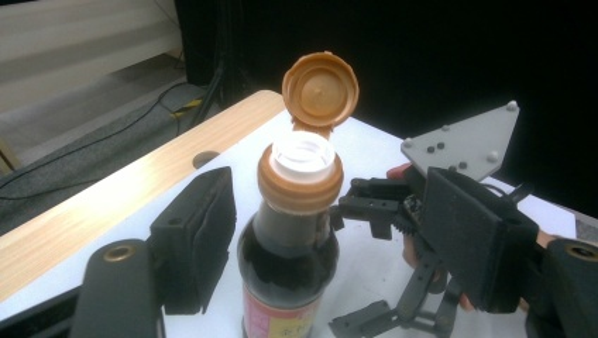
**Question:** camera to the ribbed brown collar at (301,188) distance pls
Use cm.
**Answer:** Around 13.2 centimetres.

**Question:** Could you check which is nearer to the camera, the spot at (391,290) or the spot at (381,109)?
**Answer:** The spot at (391,290).

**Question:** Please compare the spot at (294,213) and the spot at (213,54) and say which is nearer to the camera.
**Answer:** The spot at (294,213).

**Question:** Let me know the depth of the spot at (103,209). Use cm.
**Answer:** Around 40.5 centimetres.

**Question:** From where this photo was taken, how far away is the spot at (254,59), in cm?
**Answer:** Around 135.0 centimetres.

